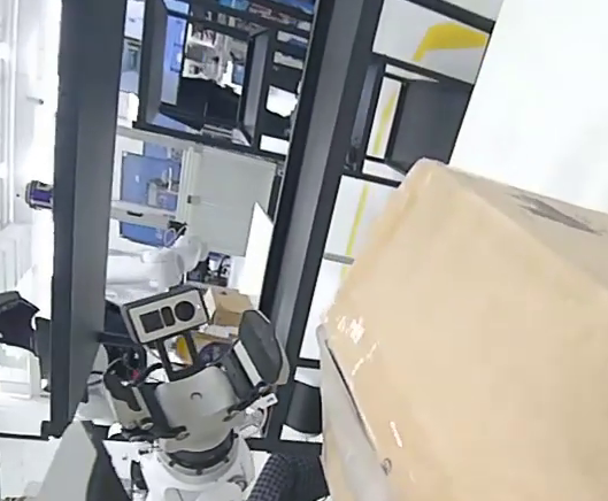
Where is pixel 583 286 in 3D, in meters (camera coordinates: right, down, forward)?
(0.085, 0.012, 0.165)

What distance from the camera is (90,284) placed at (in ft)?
2.935

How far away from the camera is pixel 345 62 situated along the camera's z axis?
893mm

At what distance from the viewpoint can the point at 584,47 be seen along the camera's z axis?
0.479 m

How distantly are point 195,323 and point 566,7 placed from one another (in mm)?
438

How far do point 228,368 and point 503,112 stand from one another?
39.2cm

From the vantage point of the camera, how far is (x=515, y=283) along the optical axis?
205 mm

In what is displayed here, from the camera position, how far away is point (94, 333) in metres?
0.950

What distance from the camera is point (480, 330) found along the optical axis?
0.217m

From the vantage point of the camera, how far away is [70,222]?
0.779 m

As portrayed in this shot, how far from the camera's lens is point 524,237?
0.211m

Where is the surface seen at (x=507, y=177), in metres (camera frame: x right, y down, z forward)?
(0.197, -0.069, 0.561)

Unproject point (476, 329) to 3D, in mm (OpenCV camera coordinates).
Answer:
(67, 34, 221)

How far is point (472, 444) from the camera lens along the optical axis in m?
0.196

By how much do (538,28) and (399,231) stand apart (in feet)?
1.169
